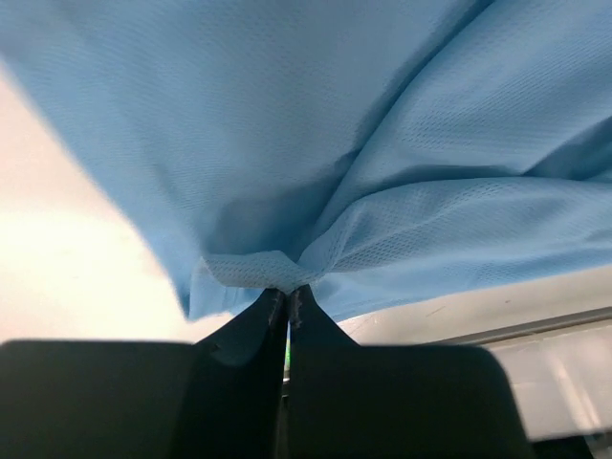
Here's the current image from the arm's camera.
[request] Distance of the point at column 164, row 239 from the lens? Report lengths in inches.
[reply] Maybe 6.3 inches.
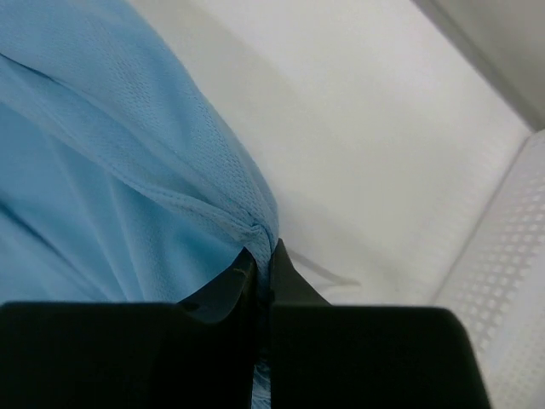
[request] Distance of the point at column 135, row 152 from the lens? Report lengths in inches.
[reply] Maybe 6.8 inches.
